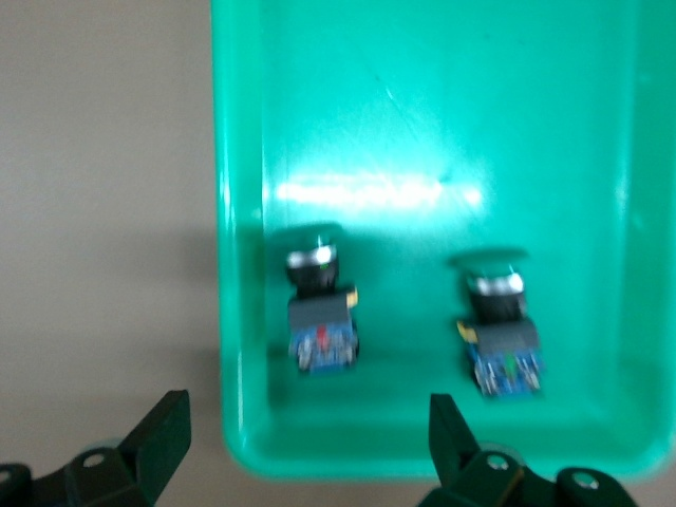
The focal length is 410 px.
What is the true 3D distance from the spot at x=248, y=308 to the spot at x=217, y=163? Report lengths in mm.

82 mm

i need the depth for the spot at x=578, y=185
Report lengths in mm.

236 mm

what depth is the spot at x=282, y=318 at
Report lengths in mm.

246 mm

What depth would a depth sensor at the camera report for the spot at x=409, y=389? Report lengths in mm.

249 mm

At what distance from the camera does the spot at x=300, y=407 appear? Report lengths in mm.

250 mm

How much distance separates the camera from the spot at x=217, y=163? Report lengths in mm.

215 mm

Compute the depth of the spot at x=421, y=83 in camera coordinates. Report lengths in mm.

233 mm

